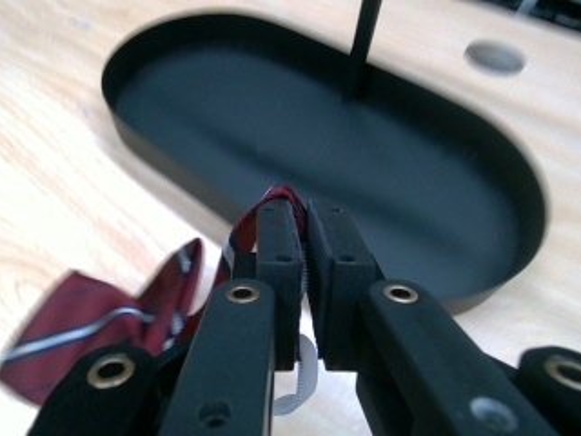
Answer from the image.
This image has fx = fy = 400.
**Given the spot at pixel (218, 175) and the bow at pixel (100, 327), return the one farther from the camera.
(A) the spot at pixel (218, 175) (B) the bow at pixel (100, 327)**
(A)

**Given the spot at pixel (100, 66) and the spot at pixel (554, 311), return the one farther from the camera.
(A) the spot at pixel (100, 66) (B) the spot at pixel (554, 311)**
(A)

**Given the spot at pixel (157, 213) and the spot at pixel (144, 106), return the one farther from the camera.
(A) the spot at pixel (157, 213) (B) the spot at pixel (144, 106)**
(B)

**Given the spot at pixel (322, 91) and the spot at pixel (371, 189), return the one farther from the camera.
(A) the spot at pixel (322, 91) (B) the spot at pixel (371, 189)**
(A)

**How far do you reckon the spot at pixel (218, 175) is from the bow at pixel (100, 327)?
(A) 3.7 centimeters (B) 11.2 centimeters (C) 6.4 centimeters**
(B)

